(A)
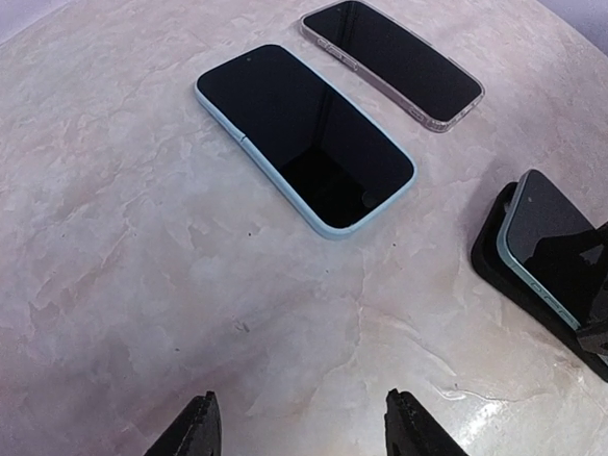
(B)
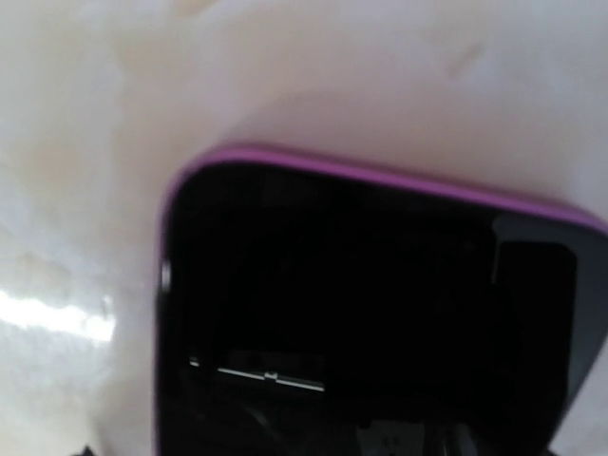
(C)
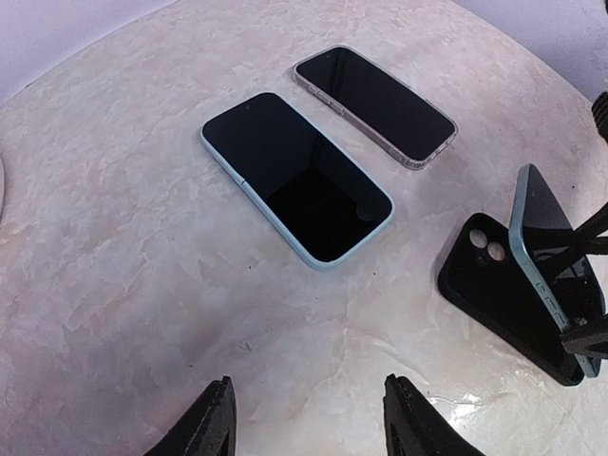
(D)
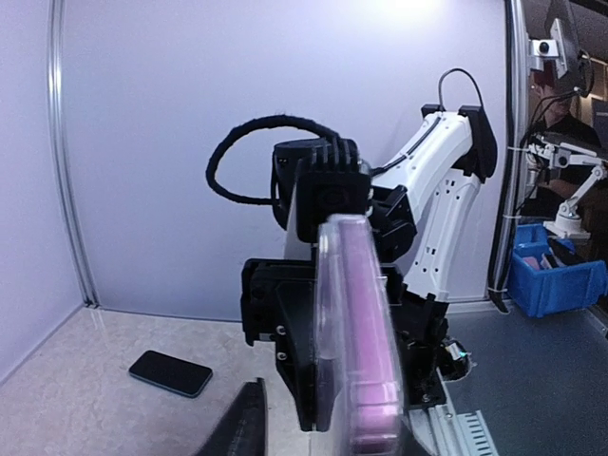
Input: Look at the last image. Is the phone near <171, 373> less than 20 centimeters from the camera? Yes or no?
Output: No
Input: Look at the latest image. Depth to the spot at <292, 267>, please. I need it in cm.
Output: 20.1
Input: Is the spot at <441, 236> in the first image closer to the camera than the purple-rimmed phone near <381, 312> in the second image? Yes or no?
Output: No
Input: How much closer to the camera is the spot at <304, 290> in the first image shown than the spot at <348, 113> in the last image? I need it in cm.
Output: 41.8
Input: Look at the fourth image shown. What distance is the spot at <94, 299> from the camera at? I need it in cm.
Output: 77.4
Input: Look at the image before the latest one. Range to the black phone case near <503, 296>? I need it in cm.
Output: 20.6
